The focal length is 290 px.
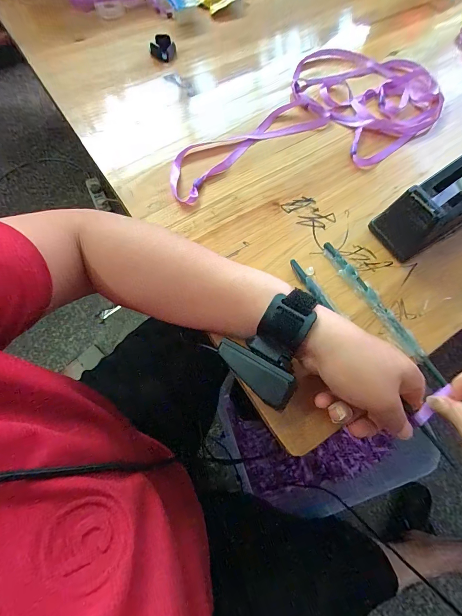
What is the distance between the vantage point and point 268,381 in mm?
230

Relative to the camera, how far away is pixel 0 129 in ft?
4.93

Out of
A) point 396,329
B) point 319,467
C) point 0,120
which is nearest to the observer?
point 396,329

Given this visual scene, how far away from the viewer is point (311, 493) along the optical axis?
72.3cm

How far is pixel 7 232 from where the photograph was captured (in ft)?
0.73

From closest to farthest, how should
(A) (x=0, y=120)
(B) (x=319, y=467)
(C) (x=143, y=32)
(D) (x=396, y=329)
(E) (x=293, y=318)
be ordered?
(E) (x=293, y=318), (D) (x=396, y=329), (C) (x=143, y=32), (B) (x=319, y=467), (A) (x=0, y=120)

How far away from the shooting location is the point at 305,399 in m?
0.28

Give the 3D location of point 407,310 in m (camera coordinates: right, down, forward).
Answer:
(0.189, 0.002, 0.315)

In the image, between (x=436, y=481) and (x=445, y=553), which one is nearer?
(x=445, y=553)

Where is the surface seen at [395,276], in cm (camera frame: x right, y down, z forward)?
(18.4, -3.6, 33.0)

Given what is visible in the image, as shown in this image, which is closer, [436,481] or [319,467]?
[319,467]

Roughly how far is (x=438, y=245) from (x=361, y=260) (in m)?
0.10

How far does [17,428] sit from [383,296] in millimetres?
337

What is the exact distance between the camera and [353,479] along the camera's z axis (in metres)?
0.71

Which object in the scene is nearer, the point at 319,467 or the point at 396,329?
the point at 396,329

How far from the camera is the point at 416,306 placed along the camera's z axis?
318 mm

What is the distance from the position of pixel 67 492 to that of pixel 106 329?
3.046 ft

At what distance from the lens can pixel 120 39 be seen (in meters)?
0.49

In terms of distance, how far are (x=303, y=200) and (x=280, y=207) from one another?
3.1 centimetres

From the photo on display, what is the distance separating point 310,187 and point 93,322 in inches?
36.43

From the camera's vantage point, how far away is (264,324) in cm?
22.3

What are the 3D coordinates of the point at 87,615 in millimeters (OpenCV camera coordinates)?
(-77, 165, 158)
